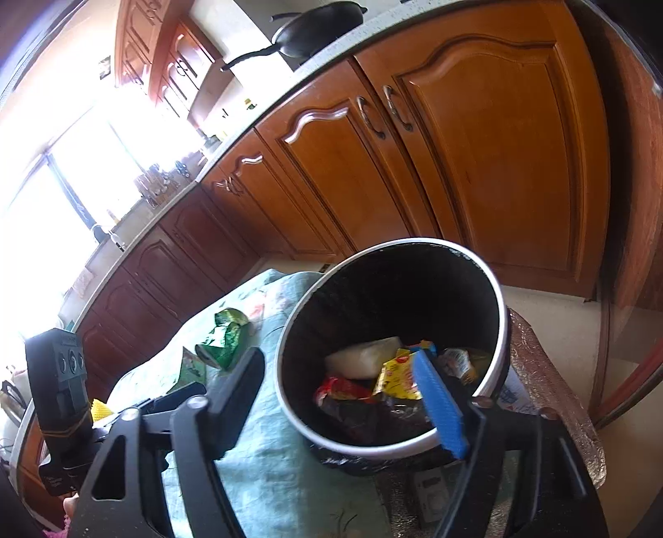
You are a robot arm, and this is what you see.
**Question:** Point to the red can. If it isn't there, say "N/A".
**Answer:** N/A

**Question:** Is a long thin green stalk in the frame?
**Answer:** no

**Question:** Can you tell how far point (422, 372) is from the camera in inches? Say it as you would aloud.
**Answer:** four inches

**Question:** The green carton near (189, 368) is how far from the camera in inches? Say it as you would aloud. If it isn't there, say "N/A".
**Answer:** eleven inches

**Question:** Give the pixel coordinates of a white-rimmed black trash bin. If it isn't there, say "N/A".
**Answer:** (502, 331)

